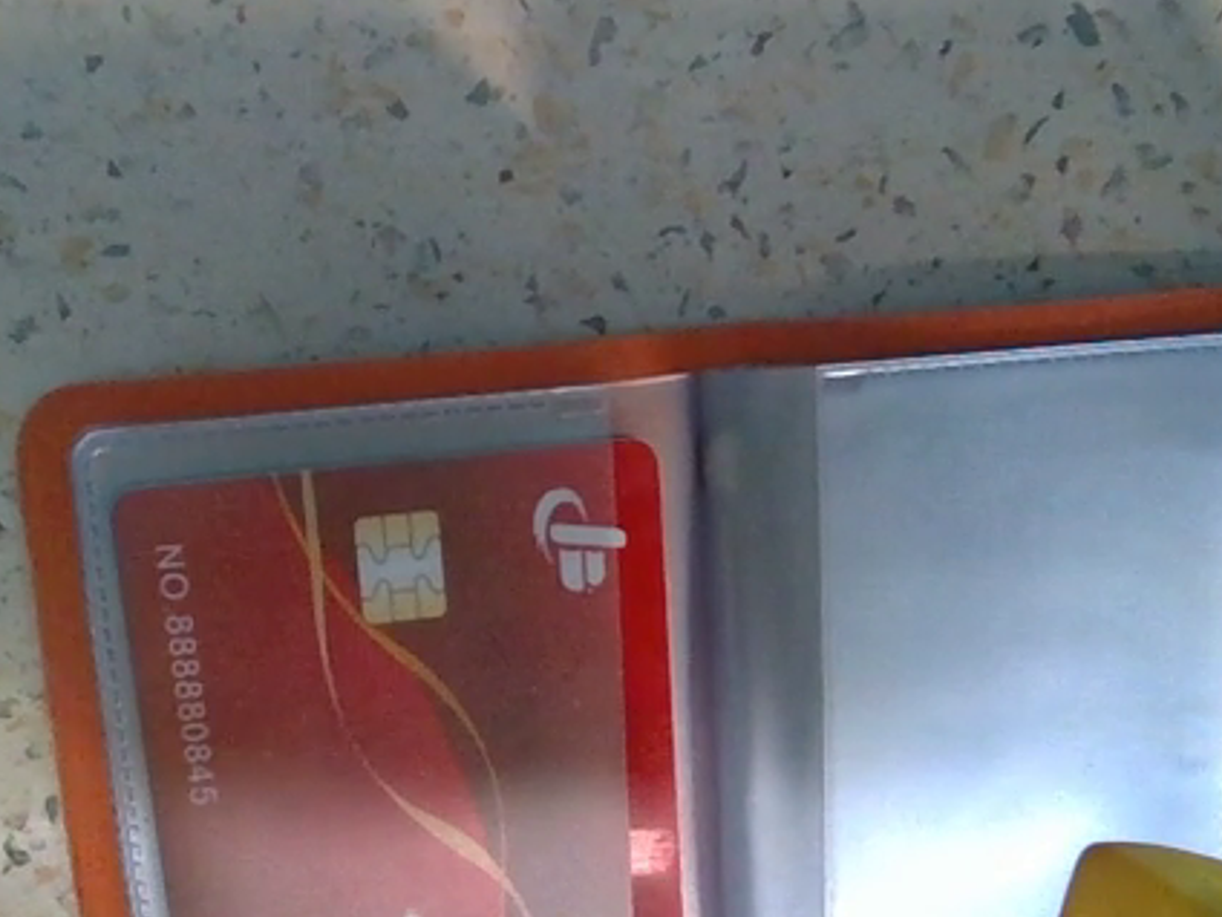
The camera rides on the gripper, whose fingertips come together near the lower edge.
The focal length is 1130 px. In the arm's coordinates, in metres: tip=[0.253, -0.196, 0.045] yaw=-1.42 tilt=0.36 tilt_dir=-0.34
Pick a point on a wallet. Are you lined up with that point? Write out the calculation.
Wallet: pixel (598, 748)
Going straight down, the gripper lands at: (464, 785)
Gap right in the image ≈ 0.014 m
Gap up in the image ≈ 0.003 m
Image right, in the arm's axes = (cos(yaw), sin(yaw)) = (cos(-1.42), sin(-1.42)) = (0.150, -0.989)
Image up, in the arm's axes = (-sin(yaw), cos(yaw)) = (0.989, 0.150)
Move = gap right · image right + gap up · image up = 0.014 · (0.150, -0.989) + 0.003 · (0.989, 0.150) = (0.005, -0.013) m
Target = tip + move = (0.253, -0.196) + (0.005, -0.013) = (0.258, -0.209) m
Distance to move = √(0.005² + (-0.013)²) = 0.014 m
Lined up (within 0.02 m)? 0.014 < 0.02, so yes
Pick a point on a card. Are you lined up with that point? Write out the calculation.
Card: pixel (407, 684)
Going straight down, the gripper lands at: (464, 785)
Gap right in the image ≈ -0.005 m
Gap up in the image ≈ 0.011 m
Image right, in the arm's axes = (cos(yaw), sin(yaw)) = (cos(-1.42), sin(-1.42)) = (0.150, -0.989)
Image up, in the arm's axes = (-sin(yaw), cos(yaw)) = (0.989, 0.150)
Move = gap right · image right + gap up · image up = -0.005 · (0.150, -0.989) + 0.011 · (0.989, 0.150) = (0.010, 0.007) m
Target = tip + move = (0.253, -0.196) + (0.010, 0.007) = (0.263, -0.189) m
Distance to move = √(0.010² + 0.007²) = 0.012 m
Lined up (within 0.02 m)? 0.012 < 0.02, so yes
